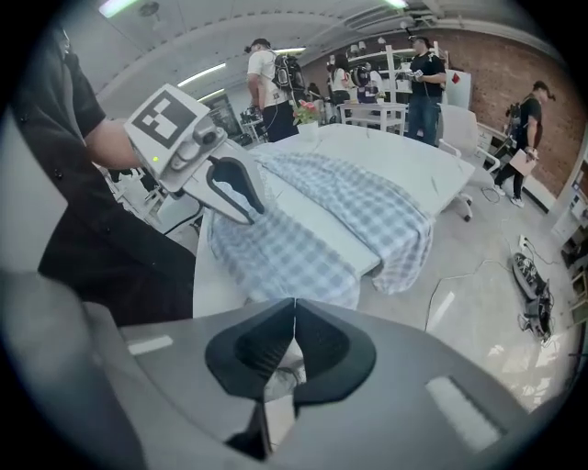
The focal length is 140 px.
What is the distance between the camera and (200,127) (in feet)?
0.370

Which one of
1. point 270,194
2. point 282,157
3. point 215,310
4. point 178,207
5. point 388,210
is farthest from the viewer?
point 178,207

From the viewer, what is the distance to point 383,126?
123.8 cm

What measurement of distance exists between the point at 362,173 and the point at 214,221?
31.8 cm

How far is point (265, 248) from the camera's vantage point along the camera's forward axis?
192 millimetres

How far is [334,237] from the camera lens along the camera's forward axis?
0.180m

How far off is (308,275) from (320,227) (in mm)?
76

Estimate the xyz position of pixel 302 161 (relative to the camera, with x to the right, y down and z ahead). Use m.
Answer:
(0.013, -0.183, 0.338)

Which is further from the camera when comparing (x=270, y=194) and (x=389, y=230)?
(x=270, y=194)

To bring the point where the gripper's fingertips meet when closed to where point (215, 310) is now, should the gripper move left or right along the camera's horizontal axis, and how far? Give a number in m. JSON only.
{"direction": "left", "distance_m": 0.098}

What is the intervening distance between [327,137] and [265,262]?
555mm

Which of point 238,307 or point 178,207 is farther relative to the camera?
point 178,207

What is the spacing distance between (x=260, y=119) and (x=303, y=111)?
498.7 cm

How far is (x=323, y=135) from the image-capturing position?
52.0 centimetres

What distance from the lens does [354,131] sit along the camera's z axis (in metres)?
0.485

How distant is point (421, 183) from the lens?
20.5 cm

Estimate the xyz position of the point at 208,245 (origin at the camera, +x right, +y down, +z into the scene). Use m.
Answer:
(-0.167, 0.027, 0.230)

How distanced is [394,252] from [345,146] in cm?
38.2

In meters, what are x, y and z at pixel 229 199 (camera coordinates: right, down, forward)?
(-0.091, -0.041, 0.169)

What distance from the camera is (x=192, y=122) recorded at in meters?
0.108

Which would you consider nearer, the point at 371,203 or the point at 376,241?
the point at 376,241

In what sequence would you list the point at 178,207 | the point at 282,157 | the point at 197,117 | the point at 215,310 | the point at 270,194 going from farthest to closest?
1. the point at 178,207
2. the point at 282,157
3. the point at 270,194
4. the point at 215,310
5. the point at 197,117

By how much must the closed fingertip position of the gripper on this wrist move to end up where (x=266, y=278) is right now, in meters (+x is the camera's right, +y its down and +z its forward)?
(-0.030, 0.004, 0.051)

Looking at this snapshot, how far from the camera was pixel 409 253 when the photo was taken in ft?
0.543

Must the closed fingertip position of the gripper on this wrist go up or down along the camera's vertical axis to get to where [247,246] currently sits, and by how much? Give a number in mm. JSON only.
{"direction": "up", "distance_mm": 30}

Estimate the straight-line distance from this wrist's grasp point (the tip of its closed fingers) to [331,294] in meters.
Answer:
0.052

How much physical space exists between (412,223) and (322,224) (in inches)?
4.98
